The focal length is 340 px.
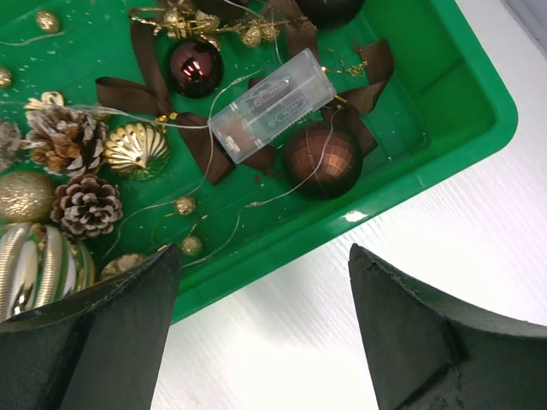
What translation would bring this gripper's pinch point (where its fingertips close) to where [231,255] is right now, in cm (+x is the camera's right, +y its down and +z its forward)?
(-2.3, 1.0, 6.1)

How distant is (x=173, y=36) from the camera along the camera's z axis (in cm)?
21.2

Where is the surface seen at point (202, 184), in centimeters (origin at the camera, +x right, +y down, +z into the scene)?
(-4.7, -1.5, 22.6)

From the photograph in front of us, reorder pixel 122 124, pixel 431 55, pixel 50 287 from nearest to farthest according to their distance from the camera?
pixel 50 287 → pixel 431 55 → pixel 122 124

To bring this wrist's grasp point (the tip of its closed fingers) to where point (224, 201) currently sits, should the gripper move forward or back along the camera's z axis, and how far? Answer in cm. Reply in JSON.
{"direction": "forward", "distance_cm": 7.8}

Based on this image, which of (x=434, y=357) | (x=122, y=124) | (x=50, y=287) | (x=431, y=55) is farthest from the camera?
(x=122, y=124)

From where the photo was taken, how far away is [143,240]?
0.740ft

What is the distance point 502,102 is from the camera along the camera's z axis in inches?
6.53

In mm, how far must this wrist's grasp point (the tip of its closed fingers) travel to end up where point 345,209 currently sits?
47

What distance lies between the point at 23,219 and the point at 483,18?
0.326 meters

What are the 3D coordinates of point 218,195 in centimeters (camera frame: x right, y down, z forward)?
(-3.7, -0.9, 22.7)

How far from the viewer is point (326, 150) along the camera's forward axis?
183mm

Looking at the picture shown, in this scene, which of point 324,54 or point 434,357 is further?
point 324,54

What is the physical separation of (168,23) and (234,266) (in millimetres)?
158

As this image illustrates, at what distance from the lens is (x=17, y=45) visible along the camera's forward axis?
230 mm

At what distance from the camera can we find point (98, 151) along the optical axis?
7.86 inches

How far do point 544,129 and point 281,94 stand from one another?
18.5 cm

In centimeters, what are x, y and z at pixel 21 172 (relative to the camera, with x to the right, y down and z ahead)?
(-15.3, -2.2, 20.1)

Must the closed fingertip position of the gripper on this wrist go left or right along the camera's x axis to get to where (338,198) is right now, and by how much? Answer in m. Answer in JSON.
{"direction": "right", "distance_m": 0.041}

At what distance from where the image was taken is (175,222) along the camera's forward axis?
0.742ft

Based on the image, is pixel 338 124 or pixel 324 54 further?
pixel 324 54

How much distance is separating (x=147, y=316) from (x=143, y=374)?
0.018m

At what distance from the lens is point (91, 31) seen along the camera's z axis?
23.1cm

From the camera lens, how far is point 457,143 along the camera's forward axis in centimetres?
17.6

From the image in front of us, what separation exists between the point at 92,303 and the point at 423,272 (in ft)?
0.675

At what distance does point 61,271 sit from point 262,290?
119 mm

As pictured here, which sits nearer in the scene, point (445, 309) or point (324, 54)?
point (445, 309)
